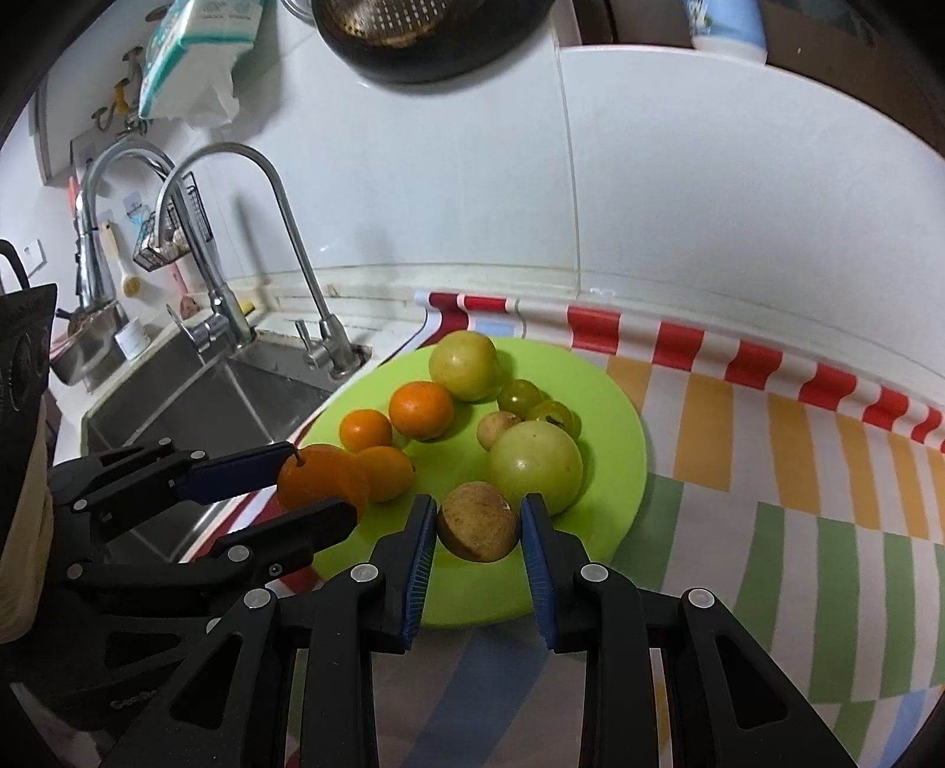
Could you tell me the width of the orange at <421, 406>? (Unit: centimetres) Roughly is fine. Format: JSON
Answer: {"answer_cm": 4}
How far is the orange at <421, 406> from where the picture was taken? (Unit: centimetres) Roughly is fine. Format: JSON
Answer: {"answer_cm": 22}
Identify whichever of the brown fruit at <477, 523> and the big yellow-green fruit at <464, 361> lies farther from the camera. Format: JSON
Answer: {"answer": "big yellow-green fruit"}
